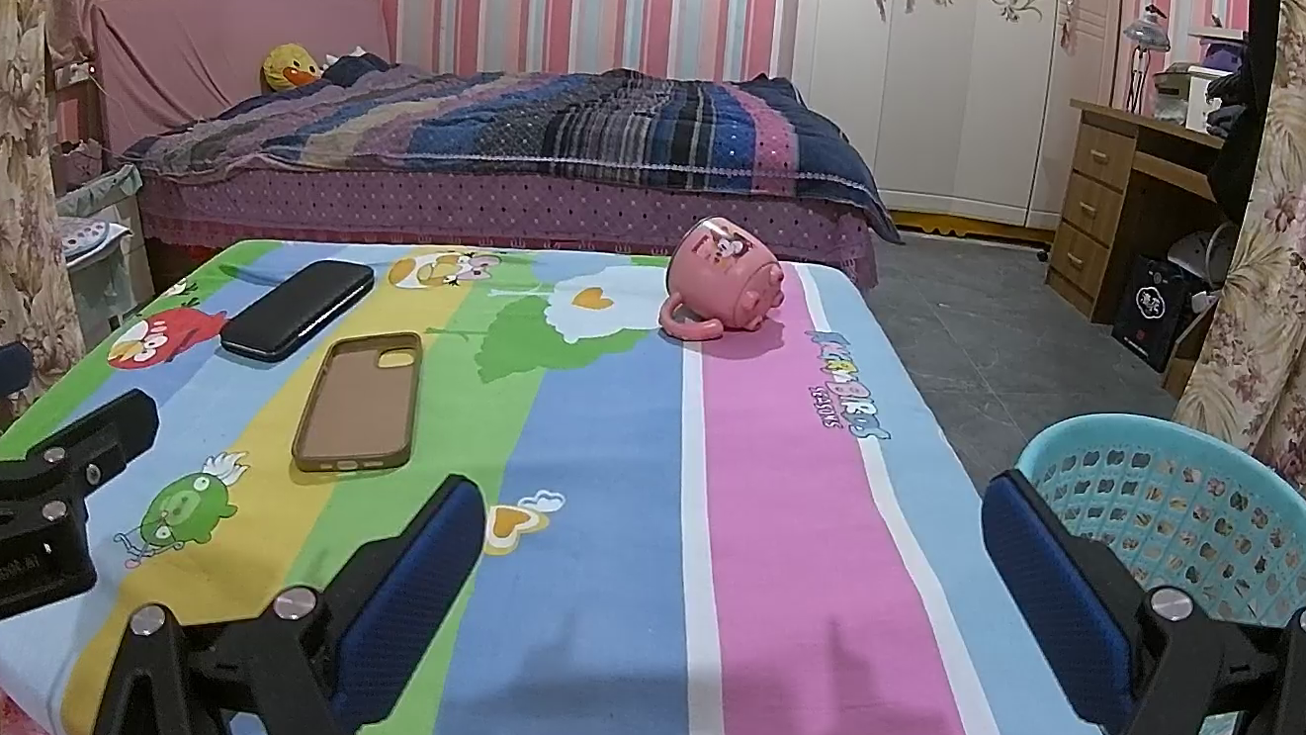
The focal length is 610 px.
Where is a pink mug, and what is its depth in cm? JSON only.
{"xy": [725, 275], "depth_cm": 46.3}
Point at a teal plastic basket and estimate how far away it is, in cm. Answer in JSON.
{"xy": [1191, 511], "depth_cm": 34.2}
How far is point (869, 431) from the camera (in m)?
0.371
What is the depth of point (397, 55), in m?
2.912
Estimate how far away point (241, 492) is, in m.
0.247
